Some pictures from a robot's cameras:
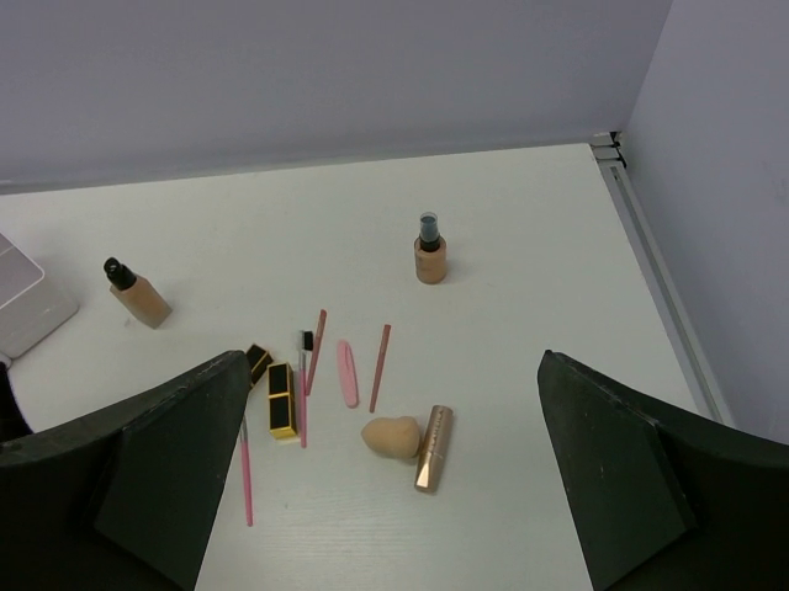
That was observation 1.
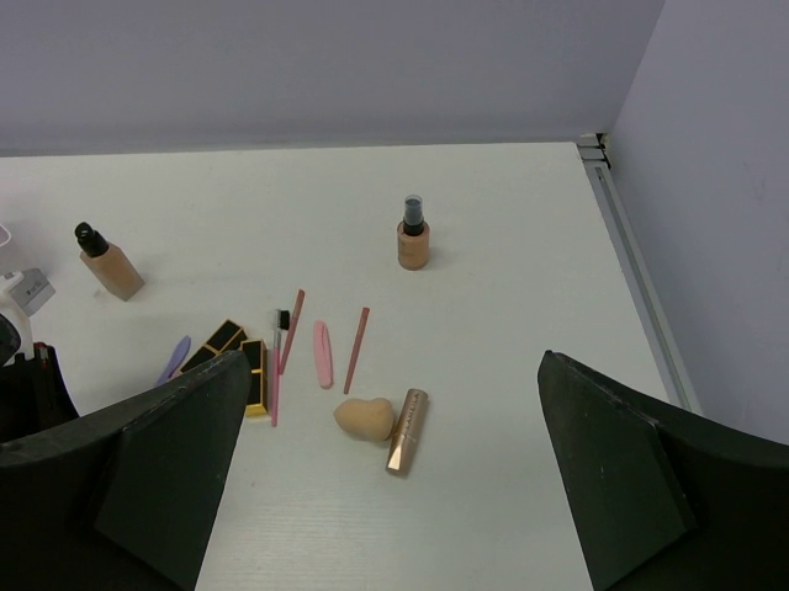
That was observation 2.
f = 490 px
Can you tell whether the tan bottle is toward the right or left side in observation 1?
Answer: left
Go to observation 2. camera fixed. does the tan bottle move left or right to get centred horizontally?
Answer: right
